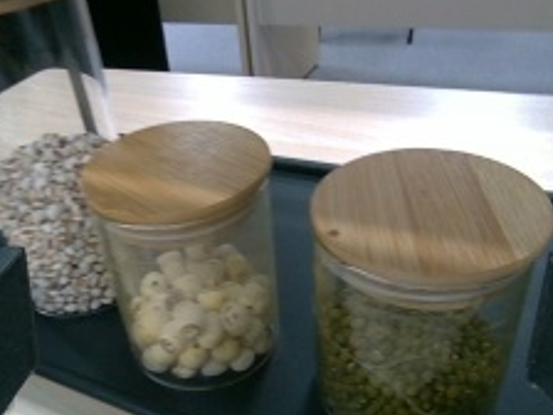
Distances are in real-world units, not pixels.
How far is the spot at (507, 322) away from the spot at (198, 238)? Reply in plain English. approx 105 mm
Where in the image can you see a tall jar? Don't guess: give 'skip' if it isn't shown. (28, 156)
